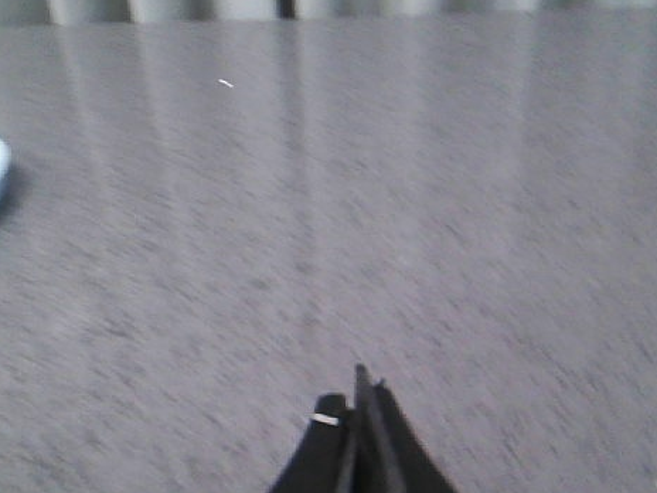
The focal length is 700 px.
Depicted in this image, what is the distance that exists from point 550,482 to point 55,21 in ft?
2.39

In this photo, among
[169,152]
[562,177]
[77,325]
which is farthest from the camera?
[169,152]

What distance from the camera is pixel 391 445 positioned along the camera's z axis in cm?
9.2

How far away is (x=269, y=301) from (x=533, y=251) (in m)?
0.12

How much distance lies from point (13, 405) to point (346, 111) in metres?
0.31

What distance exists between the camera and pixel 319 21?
712 mm

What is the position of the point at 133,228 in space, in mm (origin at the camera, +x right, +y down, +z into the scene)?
(-100, -9, 362)

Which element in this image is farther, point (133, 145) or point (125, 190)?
point (133, 145)

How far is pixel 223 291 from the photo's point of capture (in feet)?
1.01

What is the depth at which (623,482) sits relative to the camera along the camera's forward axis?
0.21 meters

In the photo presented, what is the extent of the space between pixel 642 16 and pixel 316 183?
0.44 meters

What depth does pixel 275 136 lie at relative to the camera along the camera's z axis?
45.8 centimetres

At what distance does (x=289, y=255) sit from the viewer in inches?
13.01

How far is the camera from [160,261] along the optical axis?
1.091ft

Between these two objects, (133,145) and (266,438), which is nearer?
(266,438)

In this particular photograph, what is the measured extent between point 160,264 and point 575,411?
0.19m

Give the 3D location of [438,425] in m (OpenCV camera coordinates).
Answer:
(0.037, 0.060, 0.233)

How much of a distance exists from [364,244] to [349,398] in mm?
106

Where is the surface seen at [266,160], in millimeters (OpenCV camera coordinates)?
(-37, -52, 425)

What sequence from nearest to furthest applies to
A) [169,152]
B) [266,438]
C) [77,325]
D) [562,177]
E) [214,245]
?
1. [266,438]
2. [77,325]
3. [214,245]
4. [562,177]
5. [169,152]

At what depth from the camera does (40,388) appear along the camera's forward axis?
261 millimetres

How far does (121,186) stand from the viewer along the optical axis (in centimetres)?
40.6

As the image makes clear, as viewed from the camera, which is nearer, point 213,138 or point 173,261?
point 173,261
